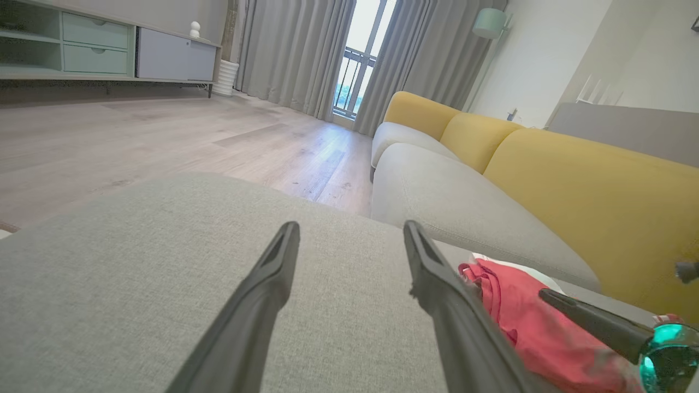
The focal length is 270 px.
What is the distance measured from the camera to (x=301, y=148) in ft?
6.75

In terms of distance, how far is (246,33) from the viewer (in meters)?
3.27

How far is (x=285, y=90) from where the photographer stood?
3550 mm

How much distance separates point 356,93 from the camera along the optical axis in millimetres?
3675

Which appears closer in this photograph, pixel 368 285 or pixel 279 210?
pixel 368 285

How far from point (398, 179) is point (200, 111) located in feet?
6.20

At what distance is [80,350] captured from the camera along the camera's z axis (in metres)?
0.15

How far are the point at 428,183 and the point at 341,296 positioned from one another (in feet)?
2.23

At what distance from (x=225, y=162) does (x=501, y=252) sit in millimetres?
1301

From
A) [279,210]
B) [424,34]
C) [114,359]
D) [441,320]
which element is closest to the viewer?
[441,320]

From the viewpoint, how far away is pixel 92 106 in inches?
58.57

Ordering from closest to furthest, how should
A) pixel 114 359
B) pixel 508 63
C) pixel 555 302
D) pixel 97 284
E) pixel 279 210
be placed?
pixel 114 359 < pixel 97 284 < pixel 555 302 < pixel 279 210 < pixel 508 63

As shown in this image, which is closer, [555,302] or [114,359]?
[114,359]

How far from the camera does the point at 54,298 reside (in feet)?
0.58

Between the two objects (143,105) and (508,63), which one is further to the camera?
(508,63)

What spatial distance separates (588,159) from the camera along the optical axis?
0.92m

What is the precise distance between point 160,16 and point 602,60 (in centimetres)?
314.5

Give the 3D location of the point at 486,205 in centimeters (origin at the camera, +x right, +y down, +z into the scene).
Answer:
(41.3, -0.9, 80.0)

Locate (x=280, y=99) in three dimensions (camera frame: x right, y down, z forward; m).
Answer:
(-0.929, -1.480, 3.595)

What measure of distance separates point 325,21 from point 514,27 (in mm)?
2099

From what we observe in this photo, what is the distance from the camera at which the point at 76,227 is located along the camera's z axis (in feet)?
0.82

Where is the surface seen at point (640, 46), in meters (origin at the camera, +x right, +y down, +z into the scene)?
(1.678, -0.934, 1.416)

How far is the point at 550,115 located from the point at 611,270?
1.35 metres
